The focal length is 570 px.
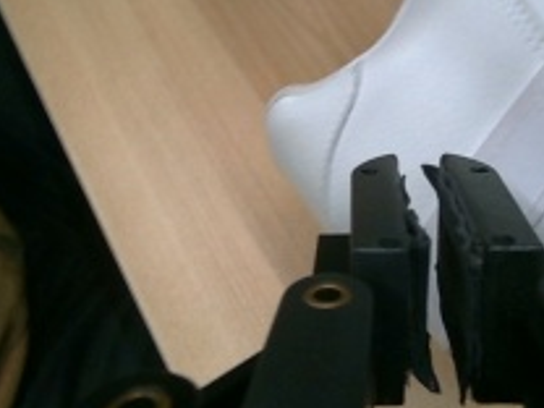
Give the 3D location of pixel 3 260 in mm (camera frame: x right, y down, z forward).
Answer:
(-135, 28, 323)

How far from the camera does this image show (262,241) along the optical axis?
0.220m

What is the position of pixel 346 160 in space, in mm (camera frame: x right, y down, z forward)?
(20, -11, 146)

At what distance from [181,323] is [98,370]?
11.4 cm

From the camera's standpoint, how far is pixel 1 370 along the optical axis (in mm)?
311

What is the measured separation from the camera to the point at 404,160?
0.135 m

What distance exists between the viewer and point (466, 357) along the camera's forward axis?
7.6 cm

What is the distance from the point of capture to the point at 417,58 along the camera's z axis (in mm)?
136

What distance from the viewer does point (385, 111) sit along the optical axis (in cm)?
13.9

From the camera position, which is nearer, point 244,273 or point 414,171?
point 414,171

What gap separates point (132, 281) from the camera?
9.13 inches

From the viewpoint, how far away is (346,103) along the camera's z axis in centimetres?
14.6

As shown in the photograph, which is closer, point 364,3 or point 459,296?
point 459,296

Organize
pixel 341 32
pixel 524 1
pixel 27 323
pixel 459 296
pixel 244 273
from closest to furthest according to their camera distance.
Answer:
pixel 459 296 → pixel 524 1 → pixel 244 273 → pixel 341 32 → pixel 27 323

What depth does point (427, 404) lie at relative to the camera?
0.601ft

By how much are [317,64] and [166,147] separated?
0.238ft

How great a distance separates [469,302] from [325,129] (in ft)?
0.273

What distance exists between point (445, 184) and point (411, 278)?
2.2 cm

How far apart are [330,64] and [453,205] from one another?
0.531 feet

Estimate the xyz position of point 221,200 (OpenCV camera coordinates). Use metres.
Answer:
(-0.019, -0.002, 0.231)

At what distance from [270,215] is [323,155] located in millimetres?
74

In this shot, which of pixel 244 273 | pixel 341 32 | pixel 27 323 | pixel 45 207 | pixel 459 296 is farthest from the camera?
pixel 45 207

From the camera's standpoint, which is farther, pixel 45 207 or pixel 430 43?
pixel 45 207
